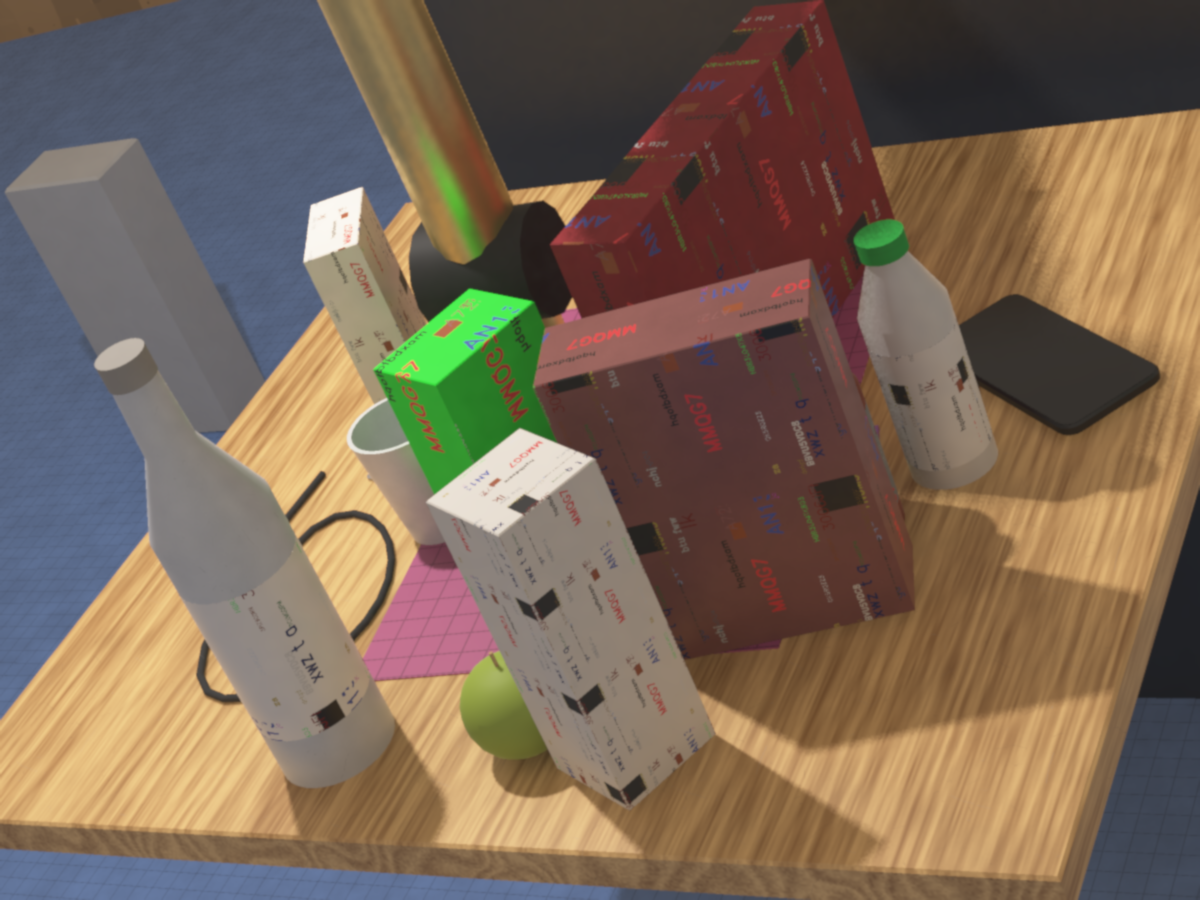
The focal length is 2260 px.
Question: As seen in the photo, which lies farther from the camera: the point at (x=255, y=466) or the point at (x=374, y=695)?
Answer: the point at (x=255, y=466)

Question: Relative to the camera, is the point at (x=770, y=138) farther off than the point at (x=704, y=481)? Return a boolean.
Answer: true

Question: Estimate how far from the lens the bottle located at (x=921, y=363) is. In cm, please. Round it.
Answer: about 134 cm

Question: camera to the box located at (x=735, y=458) distance pls
In cm, please. Round it.
Answer: about 126 cm

Question: How far is the point at (x=370, y=437) from where the picture was taken in cm? Round it.
Answer: about 154 cm

Question: From the camera, how far is the point at (x=1101, y=776) in cm? Round it.
Answer: about 117 cm

